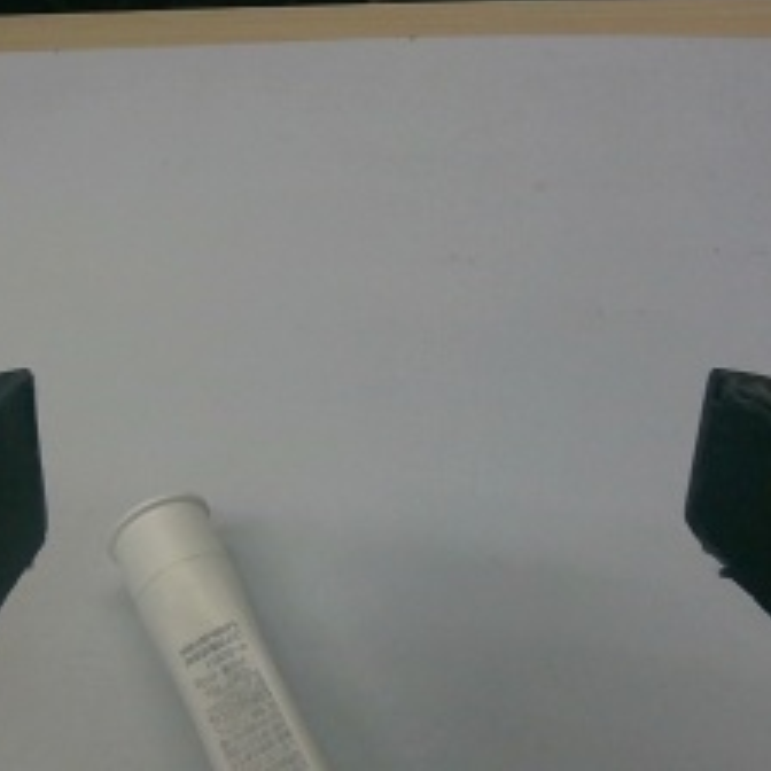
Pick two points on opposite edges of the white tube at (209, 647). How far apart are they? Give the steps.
Actual size ≈ 2.0 cm
Edge pixels: (169, 666), (256, 627)
Size in pixels = sqrt((256 - 169)^2 + (666 - 627)^2) = 95 px
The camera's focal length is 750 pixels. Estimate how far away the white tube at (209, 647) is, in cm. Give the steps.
Depth = focal length * actual size / size in pixels = 750 * 2.0 / 95 = 15.8 cm
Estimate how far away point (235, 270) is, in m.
0.271
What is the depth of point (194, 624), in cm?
15.8
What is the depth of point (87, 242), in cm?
29.4
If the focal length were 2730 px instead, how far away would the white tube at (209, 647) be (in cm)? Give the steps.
Depth = focal length * actual size / size in pixels = 2730 * 2.0 / 95 = 57.5 cm
